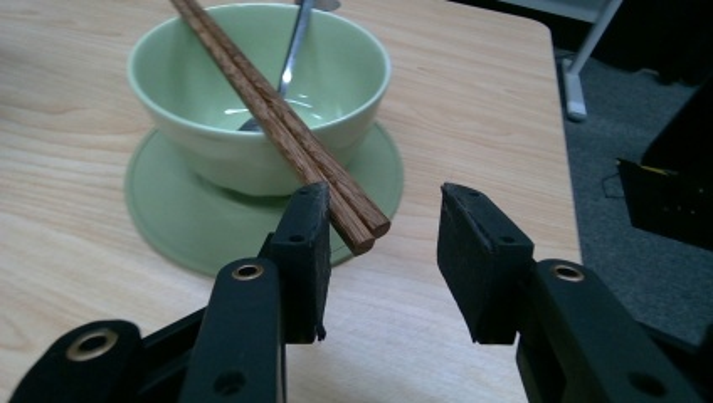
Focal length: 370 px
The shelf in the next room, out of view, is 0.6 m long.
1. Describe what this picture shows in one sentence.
A black two-fingered gripper is in front of a light wooden table, where a pale green bowl holding a spoon sits on a green plate with brown wooden chopsticks laid across the bowl.
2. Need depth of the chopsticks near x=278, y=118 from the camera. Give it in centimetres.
14.2
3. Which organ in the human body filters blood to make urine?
The kidney
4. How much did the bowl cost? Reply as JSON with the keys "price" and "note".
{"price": null, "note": "The photo doesn't show what the bowl cost."}
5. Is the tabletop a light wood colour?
Yes, the tabletop is a light wood colour.
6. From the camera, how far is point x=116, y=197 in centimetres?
20.0
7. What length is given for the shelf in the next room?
0.6 m
